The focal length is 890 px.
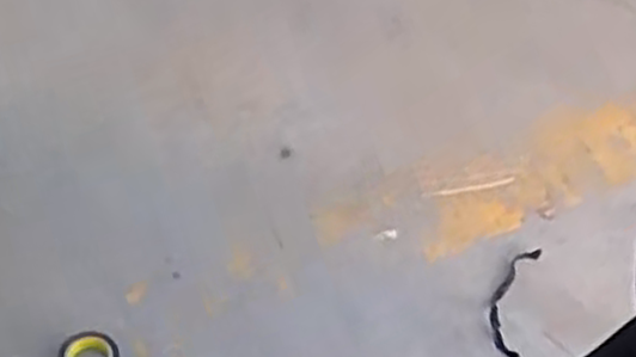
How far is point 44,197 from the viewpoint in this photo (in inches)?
43.17

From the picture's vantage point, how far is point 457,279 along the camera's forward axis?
110.1 centimetres

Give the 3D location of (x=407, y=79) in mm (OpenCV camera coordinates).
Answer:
(129, -146, 1397)

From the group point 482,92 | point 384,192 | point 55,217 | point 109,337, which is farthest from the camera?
point 482,92

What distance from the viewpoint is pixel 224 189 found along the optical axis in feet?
3.696

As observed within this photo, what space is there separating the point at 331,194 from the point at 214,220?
0.174 m

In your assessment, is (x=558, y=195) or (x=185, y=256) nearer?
(x=185, y=256)

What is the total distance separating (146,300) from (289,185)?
25.3 cm

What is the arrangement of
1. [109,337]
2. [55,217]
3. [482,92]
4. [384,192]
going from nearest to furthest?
[109,337] → [55,217] → [384,192] → [482,92]

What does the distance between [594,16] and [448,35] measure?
289mm

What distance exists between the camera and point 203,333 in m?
1.006

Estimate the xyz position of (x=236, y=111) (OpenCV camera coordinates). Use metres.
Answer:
(-0.121, -0.097, 1.316)

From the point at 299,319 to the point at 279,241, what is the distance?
0.372ft

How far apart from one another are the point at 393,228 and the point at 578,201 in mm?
242

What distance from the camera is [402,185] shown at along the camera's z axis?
122.6 cm

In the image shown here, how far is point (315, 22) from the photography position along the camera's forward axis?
4.935 feet

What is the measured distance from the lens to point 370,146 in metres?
1.253

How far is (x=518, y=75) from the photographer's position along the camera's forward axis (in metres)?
1.481

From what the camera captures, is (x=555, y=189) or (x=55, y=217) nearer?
(x=55, y=217)

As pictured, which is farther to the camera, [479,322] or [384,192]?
[384,192]

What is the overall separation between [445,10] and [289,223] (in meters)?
0.551

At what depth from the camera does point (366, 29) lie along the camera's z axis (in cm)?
146.9

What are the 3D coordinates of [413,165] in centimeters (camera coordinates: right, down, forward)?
(12.5, -1.6, 125.3)
